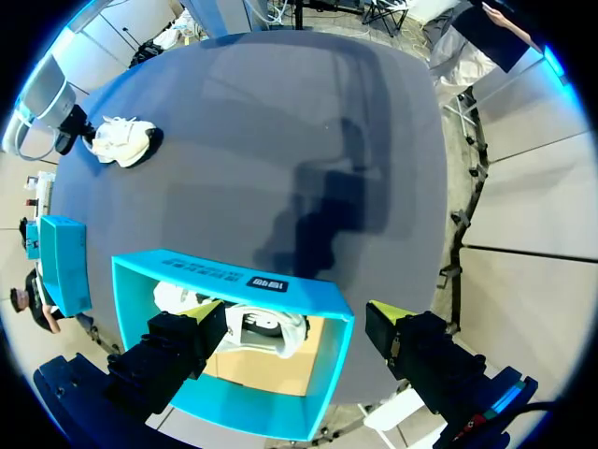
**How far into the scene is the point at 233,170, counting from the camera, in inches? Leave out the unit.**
13.7

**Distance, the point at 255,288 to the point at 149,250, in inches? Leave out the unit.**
11.8

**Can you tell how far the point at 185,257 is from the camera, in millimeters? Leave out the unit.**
329

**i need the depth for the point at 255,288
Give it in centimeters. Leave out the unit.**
24.7

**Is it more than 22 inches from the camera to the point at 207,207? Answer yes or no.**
no

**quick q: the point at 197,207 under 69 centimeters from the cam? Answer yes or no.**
yes

